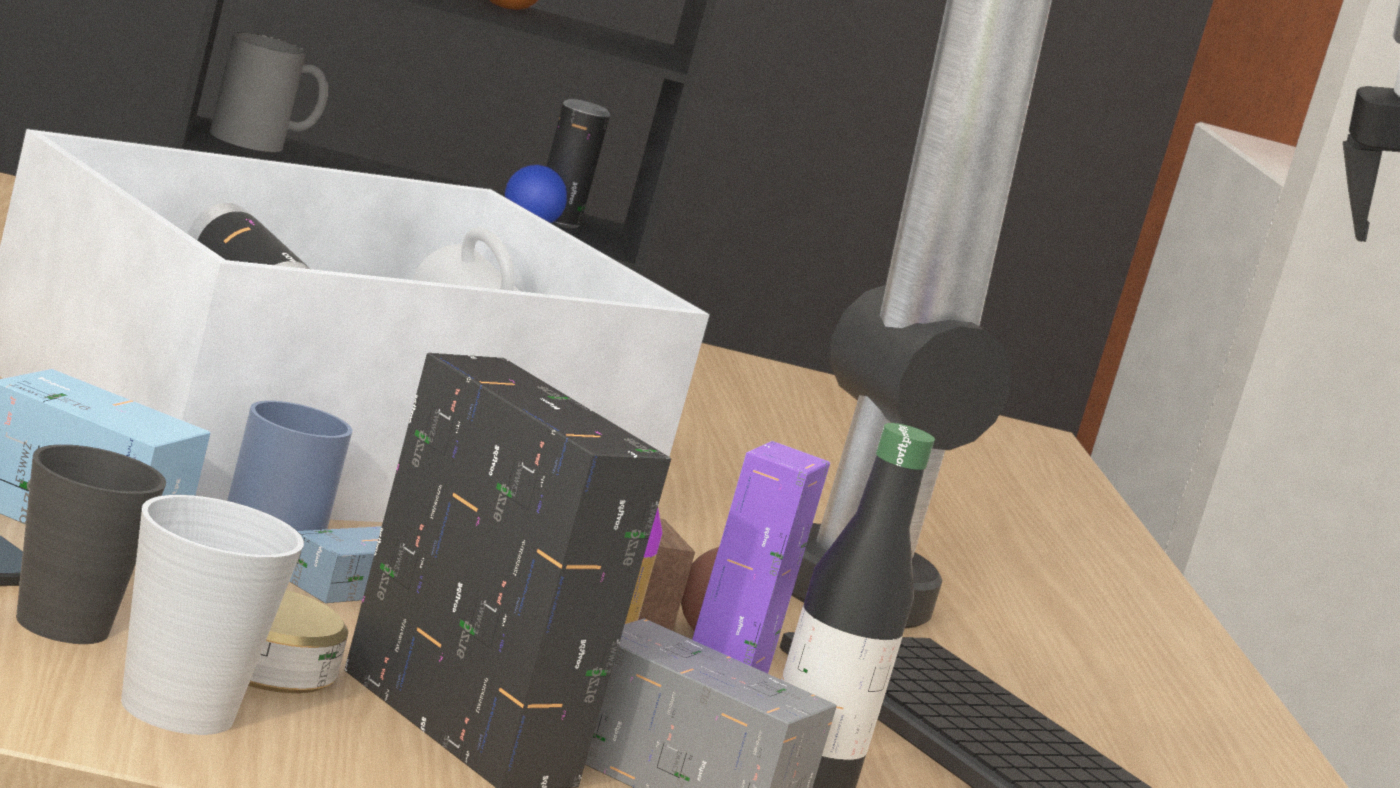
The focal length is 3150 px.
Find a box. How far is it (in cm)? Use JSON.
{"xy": [761, 553], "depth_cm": 182.0}
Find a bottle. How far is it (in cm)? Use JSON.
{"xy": [861, 605], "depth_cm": 178.8}
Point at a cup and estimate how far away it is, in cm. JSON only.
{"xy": [81, 539], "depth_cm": 174.6}
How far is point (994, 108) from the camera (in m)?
2.146
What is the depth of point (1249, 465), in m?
3.378
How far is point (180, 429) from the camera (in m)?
1.945
